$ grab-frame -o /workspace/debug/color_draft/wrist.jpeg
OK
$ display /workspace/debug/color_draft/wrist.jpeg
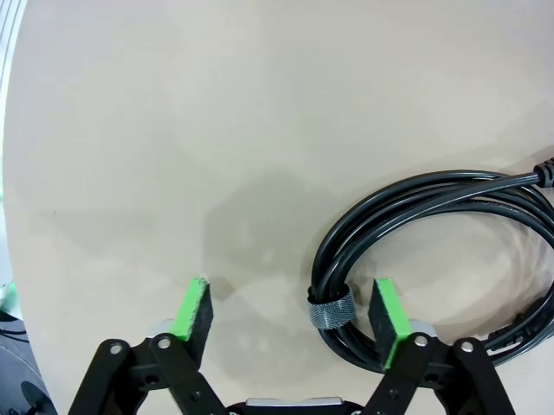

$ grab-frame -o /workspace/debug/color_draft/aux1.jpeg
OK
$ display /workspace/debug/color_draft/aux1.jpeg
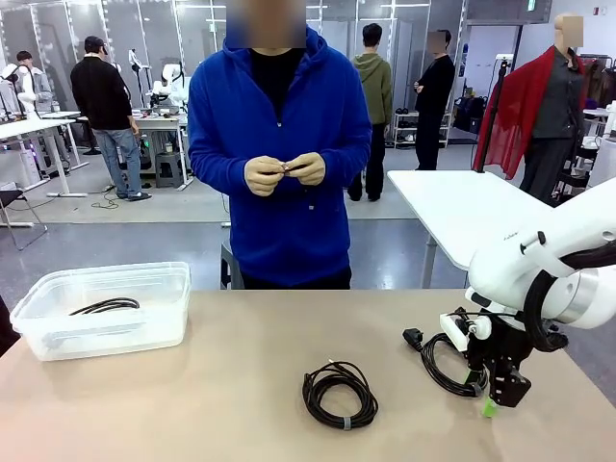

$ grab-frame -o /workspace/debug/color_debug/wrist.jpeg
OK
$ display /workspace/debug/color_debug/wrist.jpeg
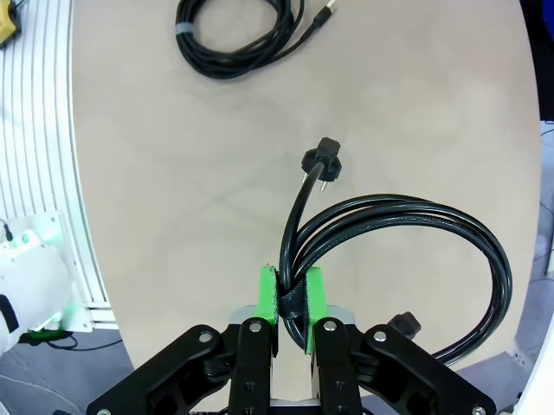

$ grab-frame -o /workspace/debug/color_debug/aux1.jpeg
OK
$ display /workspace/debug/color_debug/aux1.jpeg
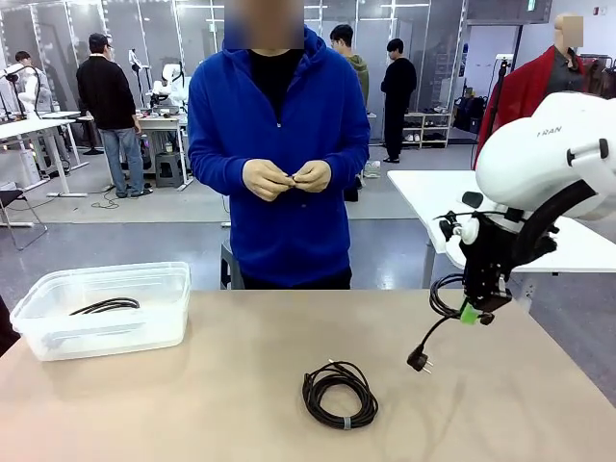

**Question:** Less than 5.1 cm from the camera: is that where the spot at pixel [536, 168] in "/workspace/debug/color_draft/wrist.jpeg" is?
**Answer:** No.

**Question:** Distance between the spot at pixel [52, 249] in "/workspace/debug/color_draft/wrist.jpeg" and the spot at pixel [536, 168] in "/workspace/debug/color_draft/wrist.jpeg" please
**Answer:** Approximately 28.0 cm.

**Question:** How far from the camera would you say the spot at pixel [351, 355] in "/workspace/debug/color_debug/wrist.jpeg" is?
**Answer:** Approximately 9.6 cm.

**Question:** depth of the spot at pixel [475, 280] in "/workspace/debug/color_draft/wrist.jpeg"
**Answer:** Approximately 14.6 cm.

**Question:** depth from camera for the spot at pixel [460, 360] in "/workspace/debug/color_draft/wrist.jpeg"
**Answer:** Approximately 8.1 cm.

